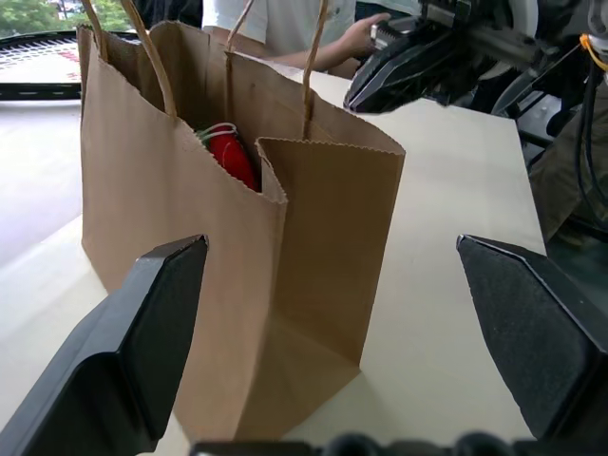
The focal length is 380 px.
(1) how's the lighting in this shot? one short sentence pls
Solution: It's lit well enough by soft, diffuse light, with brighter daylight at the top left.
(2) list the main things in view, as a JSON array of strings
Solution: ["brown paper bag with handles", "red item with a green and white top", "pale table", "black gripper jaws", "another robot gripper", "person's hand and arm", "black cables"]
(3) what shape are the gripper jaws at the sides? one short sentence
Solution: They're chunky, angular wedges with flat faces.
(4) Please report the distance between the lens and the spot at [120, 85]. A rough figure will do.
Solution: Approximately 18 cm.
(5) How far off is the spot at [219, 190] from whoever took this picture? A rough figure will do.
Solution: Approximately 13 cm.
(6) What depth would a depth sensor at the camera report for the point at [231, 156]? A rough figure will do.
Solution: Approximately 19 cm.
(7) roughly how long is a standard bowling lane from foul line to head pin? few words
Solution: 60 feet, about 18.3 m
